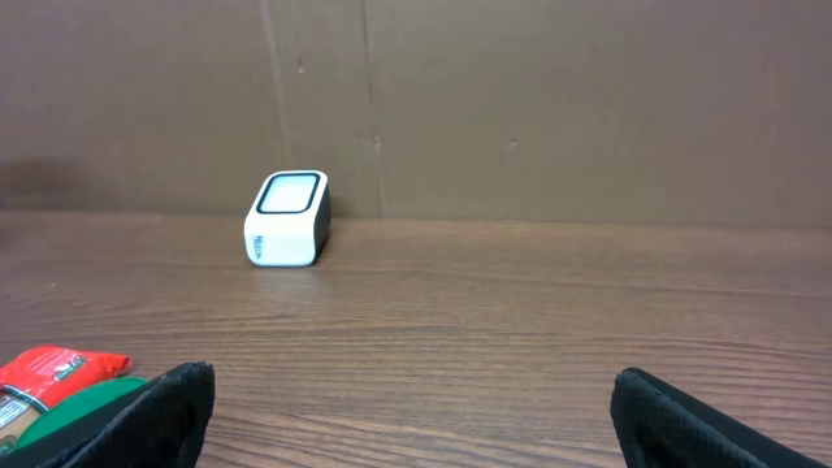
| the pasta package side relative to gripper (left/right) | left |
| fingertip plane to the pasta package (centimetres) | 17 |
